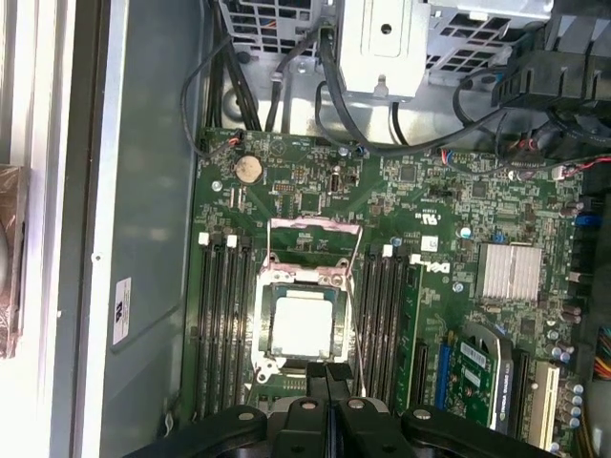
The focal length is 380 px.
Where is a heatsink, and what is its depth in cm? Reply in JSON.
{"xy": [512, 270], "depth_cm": 29.5}
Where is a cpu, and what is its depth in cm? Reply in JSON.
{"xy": [304, 324], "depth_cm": 29.2}
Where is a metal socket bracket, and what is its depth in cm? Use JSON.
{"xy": [313, 249], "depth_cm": 29.9}
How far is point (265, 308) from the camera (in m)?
0.297
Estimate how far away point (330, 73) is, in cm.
22.1
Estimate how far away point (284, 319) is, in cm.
29.2
